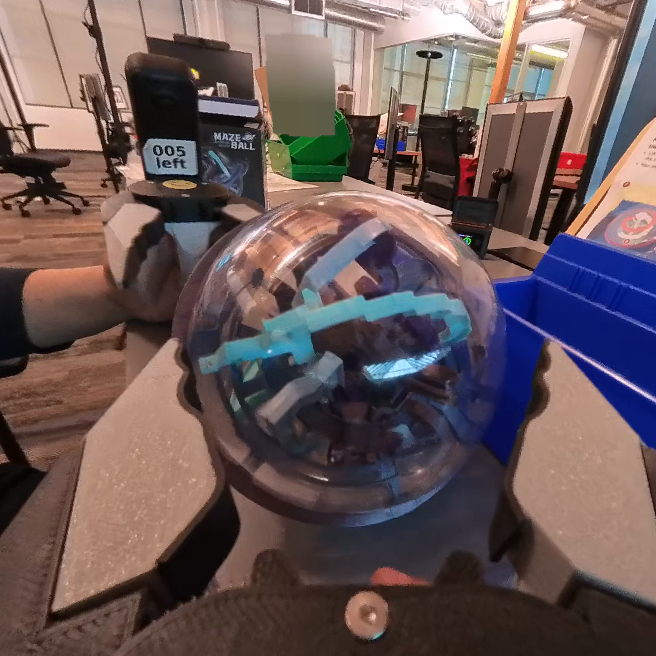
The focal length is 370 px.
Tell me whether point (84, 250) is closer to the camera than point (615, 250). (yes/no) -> no
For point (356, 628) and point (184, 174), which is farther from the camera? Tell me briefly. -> Point (184, 174), I'd say.
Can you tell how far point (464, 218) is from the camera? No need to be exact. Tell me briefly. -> Close to 26 in.
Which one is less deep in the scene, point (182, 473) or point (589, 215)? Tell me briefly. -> point (182, 473)
